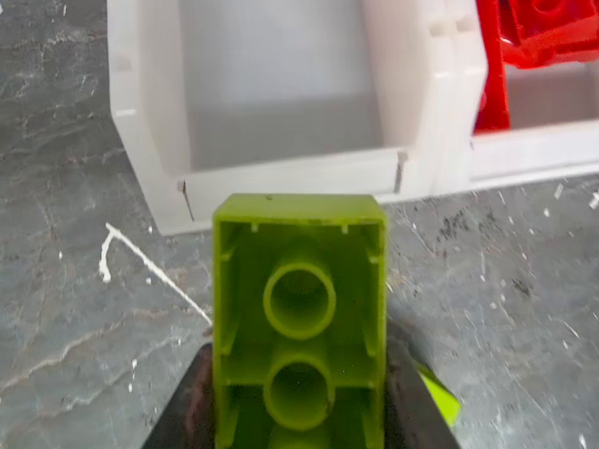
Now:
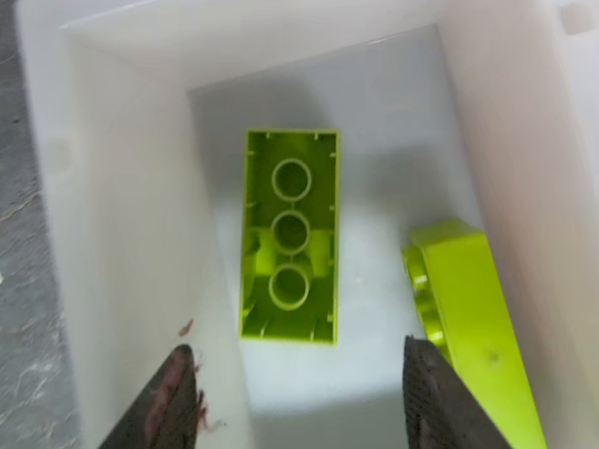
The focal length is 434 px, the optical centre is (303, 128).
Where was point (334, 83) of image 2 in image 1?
out of view
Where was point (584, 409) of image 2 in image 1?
[395, 49]
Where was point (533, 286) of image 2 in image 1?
[379, 9]
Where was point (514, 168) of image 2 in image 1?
out of view
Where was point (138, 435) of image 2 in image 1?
on the gripper
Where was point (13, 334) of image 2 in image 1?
[5, 50]
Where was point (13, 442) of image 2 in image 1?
out of view
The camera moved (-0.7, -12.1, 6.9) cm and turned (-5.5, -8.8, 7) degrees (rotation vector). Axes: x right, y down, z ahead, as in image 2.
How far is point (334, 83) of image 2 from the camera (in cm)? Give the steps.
In image 1: out of view, so can't triangulate
Estimated depth ≈ 16.6 cm
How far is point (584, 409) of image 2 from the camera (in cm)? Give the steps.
In image 1: (395, 49)
Lens distortion: small, but non-square pixels can throw off triangulation
Estimated depth ≈ 10.8 cm
